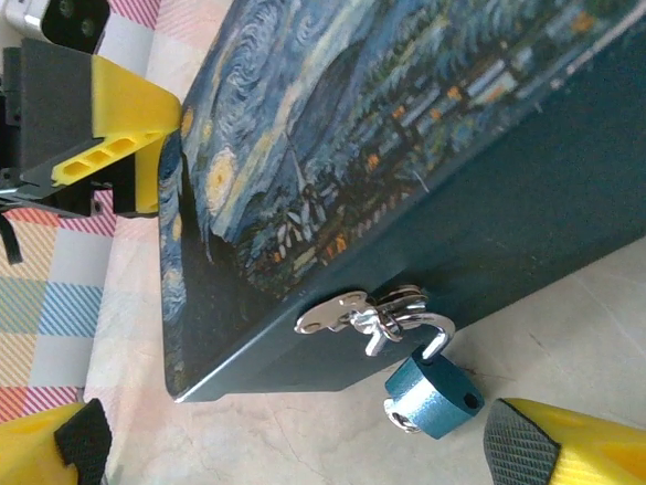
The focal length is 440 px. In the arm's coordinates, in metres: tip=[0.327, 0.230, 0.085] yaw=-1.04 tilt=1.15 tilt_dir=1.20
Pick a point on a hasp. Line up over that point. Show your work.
Hasp: at (366, 310)
Going straight down, the gripper lands at: (462, 419)
Offset right in the image ≈ 0.007 m (measured parallel to the ground, though from here the point appears left of the landing spot)
Offset up in the image ≈ 0.025 m
Image right, in the arm's axes = (cos(yaw), sin(yaw)) = (cos(-1.04), sin(-1.04)) = (0.506, -0.862)
Image up, in the arm's axes = (-sin(yaw), cos(yaw)) = (0.862, 0.506)
Move = offset right × image right + offset up × image up = 0.007 × (0.506, -0.862) + 0.025 × (0.862, 0.506) = (0.025, 0.007) m
Goal = tip + move = (0.327, 0.230) + (0.025, 0.007) = (0.352, 0.237) m
Distance to move = √(0.025² + 0.007²) = 0.026 m
Lined up before the move (within 0.02 m)? 0.026 ≥ 0.02, so no
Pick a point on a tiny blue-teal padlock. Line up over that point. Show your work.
Tiny blue-teal padlock: at (431, 392)
Going straight down, the gripper lands at: (462, 419)
Offset right in the image ≈ -0.006 m
Offset up in the image ≈ 0.007 m
Image right, in the arm's axes = (cos(yaw), sin(yaw)) = (cos(-1.04), sin(-1.04)) = (0.506, -0.862)
Image up, in the arm's axes = (-sin(yaw), cos(yaw)) = (0.862, 0.506)
Move = offset right × image right + offset up × image up = -0.006 × (0.506, -0.862) + 0.007 × (0.862, 0.506) = (0.003, 0.009) m
Goal = tip + move = (0.327, 0.230) + (0.003, 0.009) = (0.330, 0.239) m
Distance to move = √(0.003² + 0.009²) = 0.009 m
Lined up before the move (within 0.02 m)? 0.009 < 0.02, so yes
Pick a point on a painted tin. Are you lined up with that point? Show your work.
Painted tin: at (381, 115)
Going straight down, the gripper lands at: (462, 419)
Offset right in the image ≈ 0.033 m (measured parallel to the ground, though from here the point appears left of the landing spot)
Offset up in the image ≈ 0.057 m
Image right, in the arm's axes = (cos(yaw), sin(yaw)) = (cos(-1.04), sin(-1.04)) = (0.506, -0.862)
Image up, in the arm's axes = (-sin(yaw), cos(yaw)) = (0.862, 0.506)
Move = offset right × image right + offset up × image up = 0.033 × (0.506, -0.862) + 0.057 × (0.862, 0.506) = (0.066, 0.000) m
Goal = tip + move = (0.327, 0.230) + (0.066, 0.000) = (0.393, 0.230) m
Distance to move = √(0.066² + 0.000²) = 0.066 m
Lined up (within 0.02 m)? 0.066 ≥ 0.02, so no
